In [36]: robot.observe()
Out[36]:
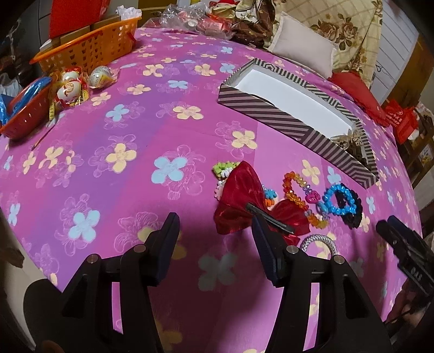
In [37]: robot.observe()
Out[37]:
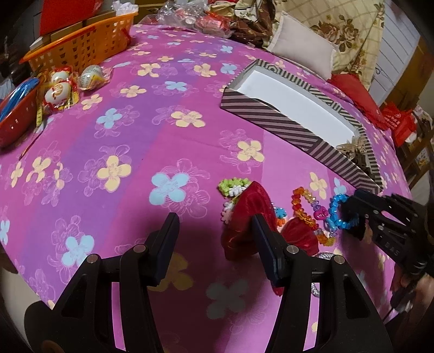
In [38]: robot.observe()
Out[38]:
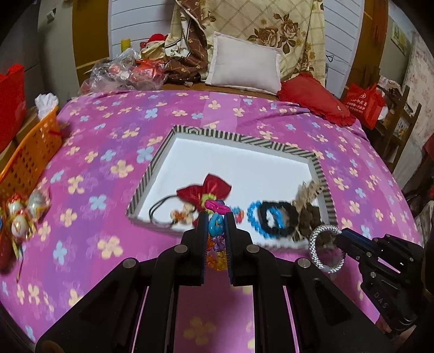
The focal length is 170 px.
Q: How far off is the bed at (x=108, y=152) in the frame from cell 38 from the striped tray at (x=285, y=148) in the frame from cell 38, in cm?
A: Approx. 40.2 centimetres.
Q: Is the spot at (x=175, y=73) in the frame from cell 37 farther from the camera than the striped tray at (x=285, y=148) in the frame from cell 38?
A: No.
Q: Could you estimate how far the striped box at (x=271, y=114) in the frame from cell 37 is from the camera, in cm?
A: Approx. 20.2 centimetres.
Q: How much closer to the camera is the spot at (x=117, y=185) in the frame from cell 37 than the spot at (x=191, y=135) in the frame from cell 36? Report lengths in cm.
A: 6.2 centimetres.
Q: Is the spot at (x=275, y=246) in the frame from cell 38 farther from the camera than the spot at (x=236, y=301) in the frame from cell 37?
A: Yes.
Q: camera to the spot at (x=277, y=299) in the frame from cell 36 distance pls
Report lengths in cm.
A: Approx. 12.1 centimetres.
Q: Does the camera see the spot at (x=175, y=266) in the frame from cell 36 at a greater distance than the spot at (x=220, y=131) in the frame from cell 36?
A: No.
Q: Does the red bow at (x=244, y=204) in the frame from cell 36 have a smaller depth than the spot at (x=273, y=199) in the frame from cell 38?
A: Yes.
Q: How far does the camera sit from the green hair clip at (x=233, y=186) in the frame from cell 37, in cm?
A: Approx. 16.0 centimetres.
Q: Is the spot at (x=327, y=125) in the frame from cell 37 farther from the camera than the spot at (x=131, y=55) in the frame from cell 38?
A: No.
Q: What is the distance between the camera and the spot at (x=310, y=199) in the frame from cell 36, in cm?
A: Approx. 18.1 centimetres.
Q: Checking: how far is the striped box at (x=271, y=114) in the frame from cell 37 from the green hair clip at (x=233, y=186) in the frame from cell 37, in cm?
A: Approx. 11.6 centimetres.
